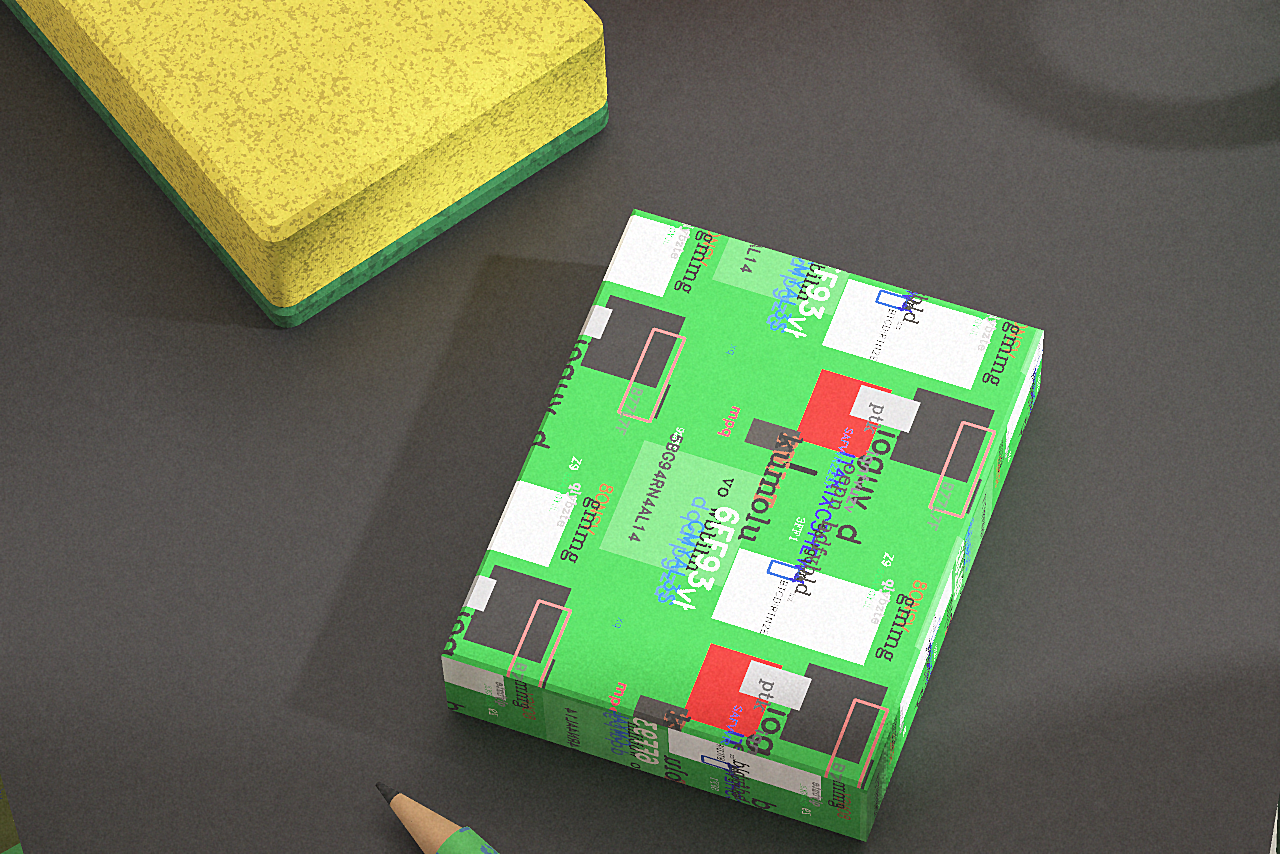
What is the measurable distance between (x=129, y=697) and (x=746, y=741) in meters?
0.11

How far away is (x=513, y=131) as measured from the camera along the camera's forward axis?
3.216ft

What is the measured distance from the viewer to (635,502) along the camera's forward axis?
94.0cm

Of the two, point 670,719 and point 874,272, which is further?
point 874,272

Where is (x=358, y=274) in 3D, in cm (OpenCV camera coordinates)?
(-4.9, -2.7, 98.2)

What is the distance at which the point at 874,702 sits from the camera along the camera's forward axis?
92.0 centimetres

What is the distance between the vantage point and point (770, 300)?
3.144 ft

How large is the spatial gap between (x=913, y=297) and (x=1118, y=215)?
0.170ft

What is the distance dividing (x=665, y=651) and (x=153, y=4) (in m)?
0.15

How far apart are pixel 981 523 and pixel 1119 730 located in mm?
43

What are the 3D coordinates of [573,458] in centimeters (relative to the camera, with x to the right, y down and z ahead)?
(-1.1, 0.5, 94.4)

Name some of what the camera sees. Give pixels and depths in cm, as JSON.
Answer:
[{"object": "box", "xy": [745, 523], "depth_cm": 93.7}]

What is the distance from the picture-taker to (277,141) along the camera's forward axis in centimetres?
96.4

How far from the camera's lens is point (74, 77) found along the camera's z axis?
1.00m

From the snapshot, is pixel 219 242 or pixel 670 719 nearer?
pixel 670 719

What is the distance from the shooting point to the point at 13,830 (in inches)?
34.98

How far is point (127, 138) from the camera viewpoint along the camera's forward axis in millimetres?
997
